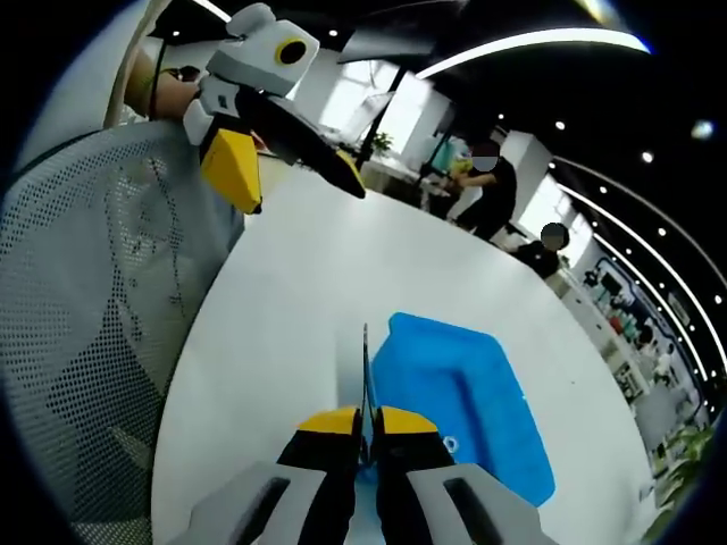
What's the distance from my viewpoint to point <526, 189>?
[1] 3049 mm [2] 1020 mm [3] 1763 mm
[1]
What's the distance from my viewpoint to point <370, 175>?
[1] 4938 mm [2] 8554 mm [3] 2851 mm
[3]
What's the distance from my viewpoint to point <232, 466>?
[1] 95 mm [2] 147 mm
[1]
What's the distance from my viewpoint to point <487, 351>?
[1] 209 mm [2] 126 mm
[1]
